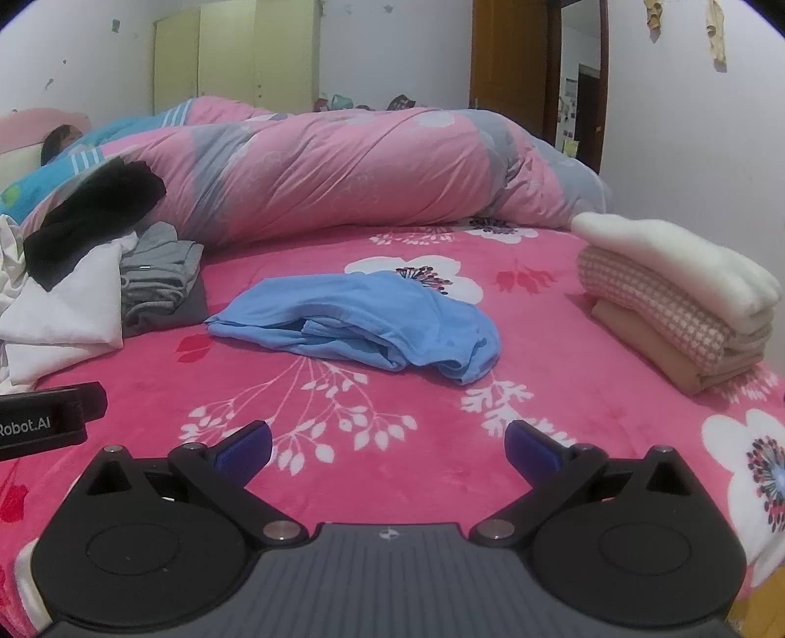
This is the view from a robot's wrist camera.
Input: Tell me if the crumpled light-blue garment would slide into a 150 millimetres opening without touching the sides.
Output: Yes.
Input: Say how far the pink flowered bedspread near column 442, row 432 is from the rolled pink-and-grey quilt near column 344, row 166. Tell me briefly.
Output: 538 millimetres or so.
